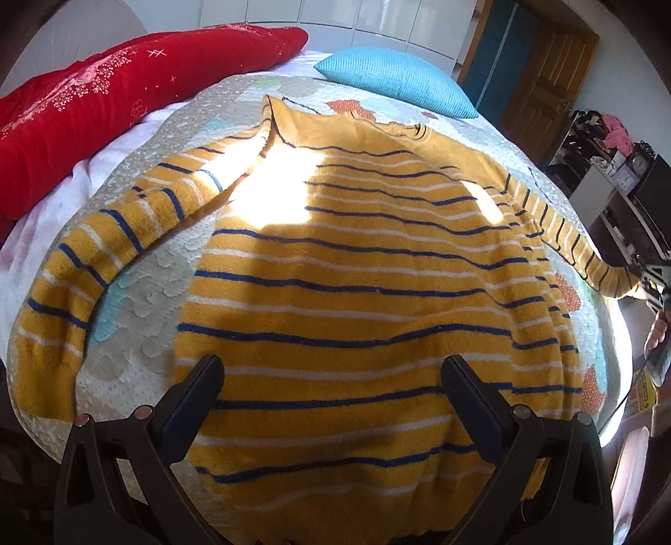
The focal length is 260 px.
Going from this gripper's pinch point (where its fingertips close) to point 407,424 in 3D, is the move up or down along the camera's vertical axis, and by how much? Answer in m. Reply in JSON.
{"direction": "down", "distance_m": 0.044}

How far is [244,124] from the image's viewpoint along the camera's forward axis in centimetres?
32.4

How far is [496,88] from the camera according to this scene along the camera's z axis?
1.985 m

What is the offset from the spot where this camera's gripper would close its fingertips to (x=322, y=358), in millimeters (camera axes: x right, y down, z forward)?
(-6, 10, 11)

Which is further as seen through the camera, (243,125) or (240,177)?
(243,125)

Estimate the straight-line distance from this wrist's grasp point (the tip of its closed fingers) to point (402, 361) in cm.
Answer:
4.8

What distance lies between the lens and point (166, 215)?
0.153m

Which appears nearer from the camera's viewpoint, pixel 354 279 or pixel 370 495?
pixel 370 495

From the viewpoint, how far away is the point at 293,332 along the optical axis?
14.8 centimetres

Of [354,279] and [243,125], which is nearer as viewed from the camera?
[354,279]

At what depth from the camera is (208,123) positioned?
0.305 m

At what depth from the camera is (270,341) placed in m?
0.141

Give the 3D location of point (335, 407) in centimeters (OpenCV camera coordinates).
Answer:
(0.1, 6.6, 12.2)

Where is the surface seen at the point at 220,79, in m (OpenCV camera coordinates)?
(-0.282, -0.501, 0.451)

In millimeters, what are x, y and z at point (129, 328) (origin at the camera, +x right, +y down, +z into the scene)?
(-135, 32, 129)

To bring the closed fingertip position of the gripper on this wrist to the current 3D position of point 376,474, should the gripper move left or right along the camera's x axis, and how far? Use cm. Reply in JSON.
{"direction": "right", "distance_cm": 2.4}

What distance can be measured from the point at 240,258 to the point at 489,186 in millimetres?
349

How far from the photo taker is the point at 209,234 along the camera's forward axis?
0.634ft

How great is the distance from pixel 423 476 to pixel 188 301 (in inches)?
6.94

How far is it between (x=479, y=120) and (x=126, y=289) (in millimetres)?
1047

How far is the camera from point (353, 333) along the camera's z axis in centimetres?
15.6

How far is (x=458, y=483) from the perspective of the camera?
105mm

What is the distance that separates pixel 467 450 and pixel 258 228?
21.3 centimetres

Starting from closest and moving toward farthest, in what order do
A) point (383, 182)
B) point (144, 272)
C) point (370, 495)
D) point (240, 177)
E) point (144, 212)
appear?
point (370, 495) → point (144, 212) → point (144, 272) → point (240, 177) → point (383, 182)

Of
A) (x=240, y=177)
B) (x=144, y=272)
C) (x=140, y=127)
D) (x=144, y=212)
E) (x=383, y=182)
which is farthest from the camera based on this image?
(x=140, y=127)

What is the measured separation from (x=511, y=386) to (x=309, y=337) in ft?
0.458

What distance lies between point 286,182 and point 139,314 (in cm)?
17.3
